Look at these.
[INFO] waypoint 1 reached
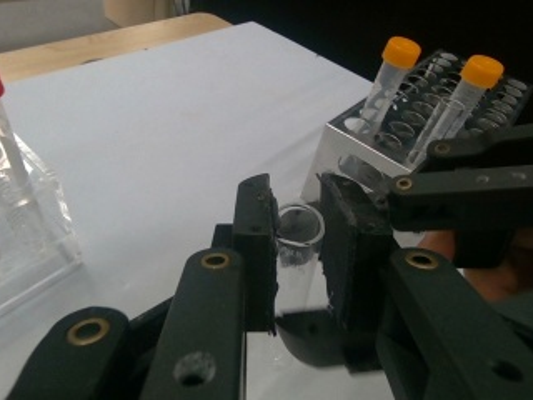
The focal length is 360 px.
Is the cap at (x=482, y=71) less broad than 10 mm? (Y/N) N
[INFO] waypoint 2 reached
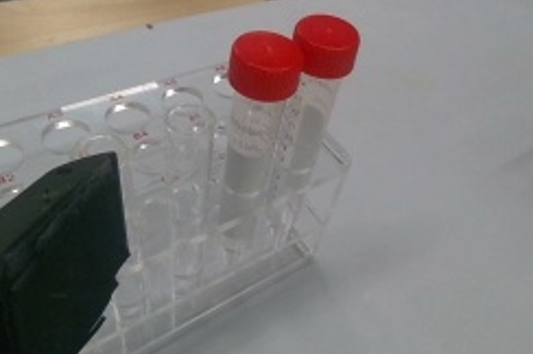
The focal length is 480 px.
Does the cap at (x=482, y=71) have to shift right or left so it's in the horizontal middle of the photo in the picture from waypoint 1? left
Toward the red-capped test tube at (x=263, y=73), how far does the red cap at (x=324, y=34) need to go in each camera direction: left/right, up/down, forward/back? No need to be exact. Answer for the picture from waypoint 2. 18 mm left, 15 mm down, 15 mm back
